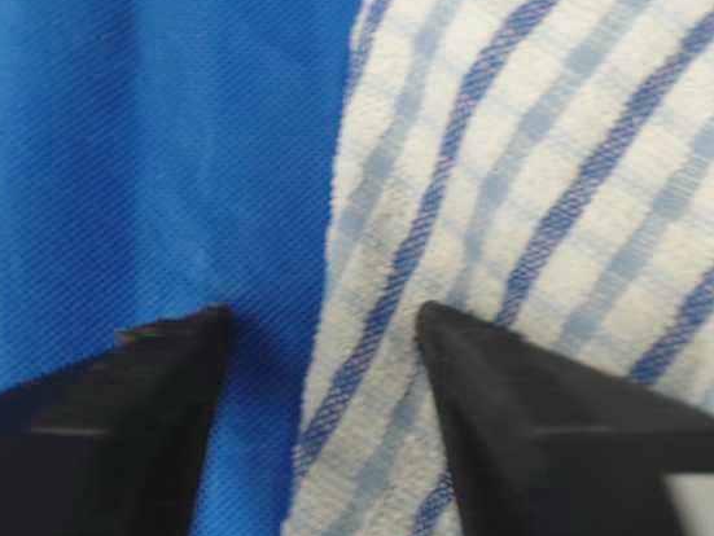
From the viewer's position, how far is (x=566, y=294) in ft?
0.499

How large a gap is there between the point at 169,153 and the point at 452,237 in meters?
0.061

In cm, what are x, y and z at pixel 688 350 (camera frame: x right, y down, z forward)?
(5.8, 1.4, 14.9)

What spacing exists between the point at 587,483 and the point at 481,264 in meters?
0.077

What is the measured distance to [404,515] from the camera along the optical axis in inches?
6.31

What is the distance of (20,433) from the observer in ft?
0.282

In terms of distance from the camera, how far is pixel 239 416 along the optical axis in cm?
16.7

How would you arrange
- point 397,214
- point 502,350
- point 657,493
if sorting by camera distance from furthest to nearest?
point 397,214, point 502,350, point 657,493

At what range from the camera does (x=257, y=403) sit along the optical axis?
0.167 meters

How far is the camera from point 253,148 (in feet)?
0.568

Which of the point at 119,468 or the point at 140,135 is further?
the point at 140,135

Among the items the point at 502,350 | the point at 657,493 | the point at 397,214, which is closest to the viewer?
the point at 657,493

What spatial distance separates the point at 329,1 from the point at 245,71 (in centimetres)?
2.2

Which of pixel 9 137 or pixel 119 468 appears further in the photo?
pixel 9 137

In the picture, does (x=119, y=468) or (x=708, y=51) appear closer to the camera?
(x=119, y=468)

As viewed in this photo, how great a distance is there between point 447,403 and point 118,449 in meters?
0.063

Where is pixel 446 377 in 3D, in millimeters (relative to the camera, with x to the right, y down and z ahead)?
(15, 18, 138)

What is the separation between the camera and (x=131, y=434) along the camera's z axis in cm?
9.5

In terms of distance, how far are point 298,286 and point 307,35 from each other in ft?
0.169

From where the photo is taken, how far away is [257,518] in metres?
0.166

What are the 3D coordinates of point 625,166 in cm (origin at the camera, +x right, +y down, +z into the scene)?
(4.8, -1.8, 15.1)

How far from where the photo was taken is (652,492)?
0.080 m

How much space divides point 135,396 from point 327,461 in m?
0.071
